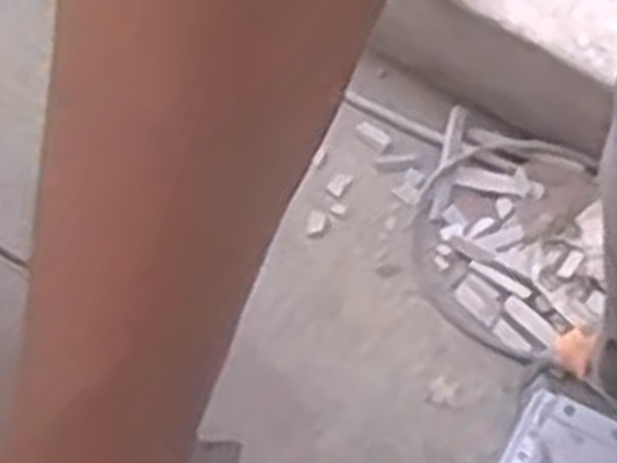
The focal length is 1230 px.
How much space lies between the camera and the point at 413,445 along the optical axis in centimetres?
132.6

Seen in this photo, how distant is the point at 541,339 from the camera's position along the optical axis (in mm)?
1366

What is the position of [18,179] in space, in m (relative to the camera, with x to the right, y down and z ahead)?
(-0.352, -0.063, 1.519)

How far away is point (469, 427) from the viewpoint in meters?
1.33

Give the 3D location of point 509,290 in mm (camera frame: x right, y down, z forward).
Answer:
(230, 67, 1401)

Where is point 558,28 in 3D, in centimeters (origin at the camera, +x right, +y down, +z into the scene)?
(27.6, -22.5, 135.0)

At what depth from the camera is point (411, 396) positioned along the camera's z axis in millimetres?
1350

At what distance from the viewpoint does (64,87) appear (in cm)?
30.5

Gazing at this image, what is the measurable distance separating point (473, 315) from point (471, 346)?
0.04 m

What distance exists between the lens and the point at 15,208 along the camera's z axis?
148.5cm

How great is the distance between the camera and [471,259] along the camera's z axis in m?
1.42

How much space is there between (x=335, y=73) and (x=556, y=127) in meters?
1.21

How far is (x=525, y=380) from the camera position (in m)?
1.34

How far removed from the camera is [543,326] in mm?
1371
